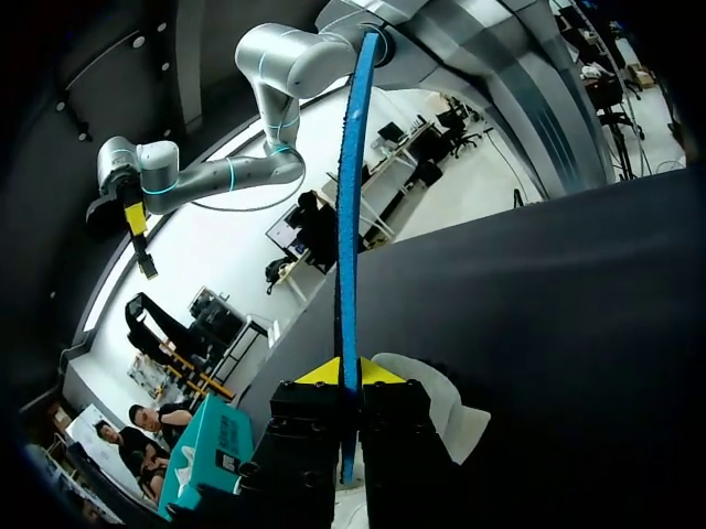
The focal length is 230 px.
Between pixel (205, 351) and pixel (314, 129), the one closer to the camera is pixel (205, 351).
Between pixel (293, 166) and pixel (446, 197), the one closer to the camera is pixel (293, 166).
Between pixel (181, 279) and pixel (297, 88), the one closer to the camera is pixel (297, 88).
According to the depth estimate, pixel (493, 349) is 0.7 ft from the camera.
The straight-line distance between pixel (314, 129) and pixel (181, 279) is 10.0 ft.
